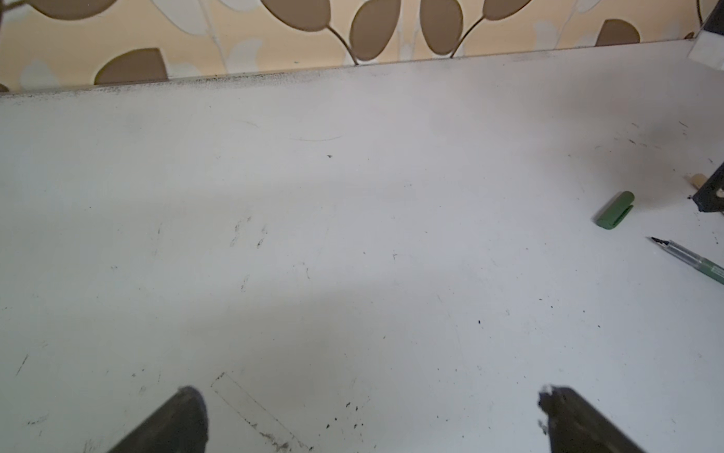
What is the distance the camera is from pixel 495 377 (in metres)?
0.27

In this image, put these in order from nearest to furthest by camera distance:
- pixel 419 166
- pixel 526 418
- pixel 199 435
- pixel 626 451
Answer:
pixel 626 451 → pixel 199 435 → pixel 526 418 → pixel 419 166

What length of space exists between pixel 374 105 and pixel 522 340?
31.8 cm

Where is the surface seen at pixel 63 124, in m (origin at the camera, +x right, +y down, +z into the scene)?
(-0.353, -0.115, 0.425)

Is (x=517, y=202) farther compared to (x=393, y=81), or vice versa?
(x=393, y=81)

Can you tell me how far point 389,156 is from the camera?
1.321 feet

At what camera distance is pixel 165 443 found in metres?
0.08

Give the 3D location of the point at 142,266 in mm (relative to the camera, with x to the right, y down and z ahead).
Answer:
(-193, 32, 320)

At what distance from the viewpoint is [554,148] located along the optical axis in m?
0.41

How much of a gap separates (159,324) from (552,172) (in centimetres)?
41.8

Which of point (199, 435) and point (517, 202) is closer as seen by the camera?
point (199, 435)

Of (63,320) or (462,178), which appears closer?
(63,320)

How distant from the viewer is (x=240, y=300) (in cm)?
30.2

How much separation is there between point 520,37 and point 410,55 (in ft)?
0.63

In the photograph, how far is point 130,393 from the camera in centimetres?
26.2

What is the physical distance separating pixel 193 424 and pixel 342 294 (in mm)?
214

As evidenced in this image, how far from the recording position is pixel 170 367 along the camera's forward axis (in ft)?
0.89

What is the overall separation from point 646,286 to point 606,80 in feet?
1.13

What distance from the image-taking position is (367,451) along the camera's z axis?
0.24 meters

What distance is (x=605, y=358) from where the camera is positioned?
27.4 centimetres

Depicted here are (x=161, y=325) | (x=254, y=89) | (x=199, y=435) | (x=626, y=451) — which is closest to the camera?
(x=626, y=451)

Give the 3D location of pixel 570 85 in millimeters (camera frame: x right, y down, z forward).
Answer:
(312, -198, 495)

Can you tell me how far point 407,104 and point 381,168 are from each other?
0.12 metres
